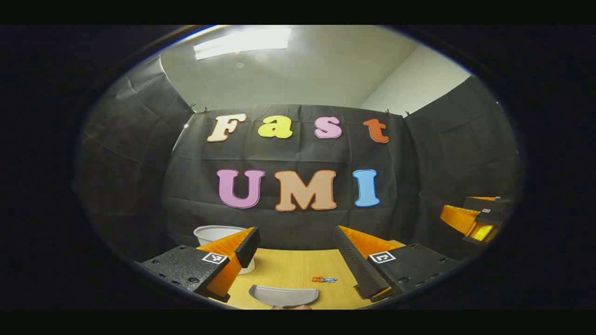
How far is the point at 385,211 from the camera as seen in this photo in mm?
589

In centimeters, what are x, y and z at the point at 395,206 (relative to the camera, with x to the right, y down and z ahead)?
(48.9, 21.4, 60.3)

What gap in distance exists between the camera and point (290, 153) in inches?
25.06

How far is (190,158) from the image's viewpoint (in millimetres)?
625

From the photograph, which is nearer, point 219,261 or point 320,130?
point 219,261

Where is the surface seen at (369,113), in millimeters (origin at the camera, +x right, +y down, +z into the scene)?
(400, -349, 697)

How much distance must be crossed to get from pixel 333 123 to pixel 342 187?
350mm

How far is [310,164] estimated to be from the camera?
0.628 metres

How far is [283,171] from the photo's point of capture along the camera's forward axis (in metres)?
0.616

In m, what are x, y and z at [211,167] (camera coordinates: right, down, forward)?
(-0.413, -0.009, 0.619)

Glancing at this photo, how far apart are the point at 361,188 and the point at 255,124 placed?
0.600m

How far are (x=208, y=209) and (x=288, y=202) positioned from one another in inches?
15.22

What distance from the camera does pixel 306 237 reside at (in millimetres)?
564

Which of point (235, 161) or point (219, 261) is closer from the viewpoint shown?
point (219, 261)

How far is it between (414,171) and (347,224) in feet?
1.629

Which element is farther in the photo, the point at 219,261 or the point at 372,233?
the point at 372,233

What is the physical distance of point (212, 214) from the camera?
0.572 metres

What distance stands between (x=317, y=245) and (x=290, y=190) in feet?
1.002

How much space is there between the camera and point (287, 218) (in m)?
0.578

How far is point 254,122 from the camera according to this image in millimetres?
671

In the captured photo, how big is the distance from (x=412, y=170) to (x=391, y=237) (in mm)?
430
